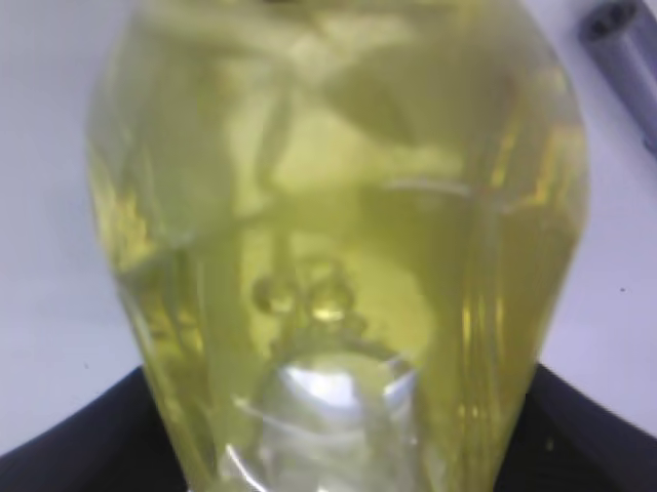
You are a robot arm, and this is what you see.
- is the camera less than 10 centimetres away from the spot at pixel (64, 400)
[1] Yes
[2] No
- [2]
- Next, the distance between the spot at pixel (78, 396) and the spot at pixel (64, 400). (in cm)
- 0.5 centimetres
- What's the distance from my viewpoint to the spot at pixel (58, 274)?
[1] 7.0 centimetres
[2] 2.0 centimetres
[3] 3.8 centimetres
[4] 13.0 centimetres
- [4]
- Give me the direct distance from the spot at pixel (402, 33) to the spot at pixel (54, 176).
[1] 16.2 centimetres
[2] 11.5 centimetres
[3] 8.1 centimetres
- [3]
- How far away from the viewer does the spot at pixel (78, 396) sit?
[1] 7.4 centimetres
[2] 15.8 centimetres
- [2]
- How far apart, point to point, are the spot at pixel (58, 274) and the spot at pixel (55, 172)?
[1] 3.0 centimetres
[2] 4.9 centimetres
- [1]
